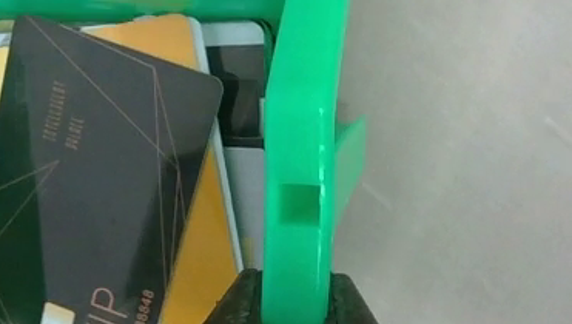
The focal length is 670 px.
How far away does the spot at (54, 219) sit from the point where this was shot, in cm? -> around 16.4 cm
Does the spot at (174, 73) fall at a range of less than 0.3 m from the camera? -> yes
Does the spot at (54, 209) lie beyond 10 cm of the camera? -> yes
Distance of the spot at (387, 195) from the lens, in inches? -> around 7.4 in
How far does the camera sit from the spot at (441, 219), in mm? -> around 189 mm
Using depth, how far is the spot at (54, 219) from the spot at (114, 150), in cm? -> around 2.4 cm
